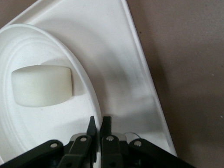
Distance of the bun near (41, 85) from the lens?
A: 0.16 m
B: 0.71 m
C: 0.26 m
D: 0.43 m
A

Looking at the picture, what's the actual width of the bun near (41, 85)?
A: 0.02 m
B: 0.01 m
C: 0.04 m
C

How long is the bun near (41, 85) please?
A: 0.06 m
B: 0.12 m
A

